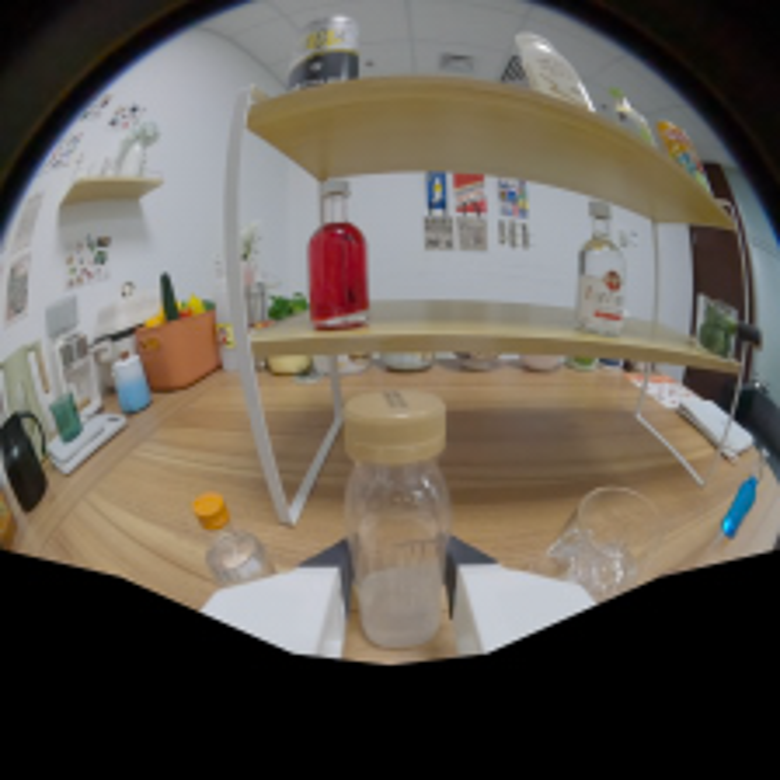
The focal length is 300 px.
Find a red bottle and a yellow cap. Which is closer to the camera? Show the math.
Red bottle: at (336, 248), depth ≈ 16.3 cm
Yellow cap: at (395, 426), depth ≈ 9.4 cm
Compare the depths: 9.4 < 16.3
Closer to the camera: yellow cap
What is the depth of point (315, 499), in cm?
26.8
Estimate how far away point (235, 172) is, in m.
0.127
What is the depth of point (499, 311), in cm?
25.4
